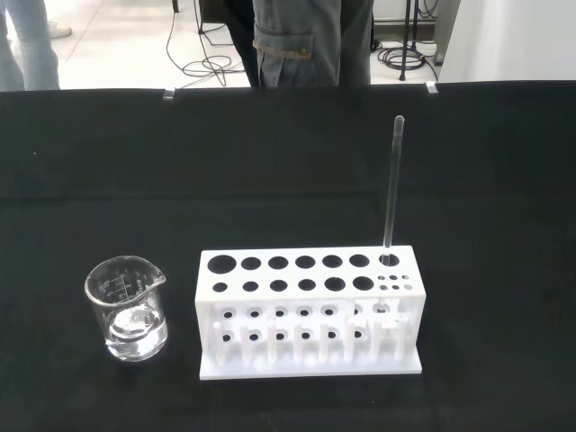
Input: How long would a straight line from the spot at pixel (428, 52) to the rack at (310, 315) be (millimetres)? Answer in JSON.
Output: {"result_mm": 2605}
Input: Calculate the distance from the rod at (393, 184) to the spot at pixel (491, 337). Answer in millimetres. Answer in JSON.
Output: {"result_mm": 219}
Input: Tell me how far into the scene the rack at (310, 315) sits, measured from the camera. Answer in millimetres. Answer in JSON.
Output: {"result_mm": 558}
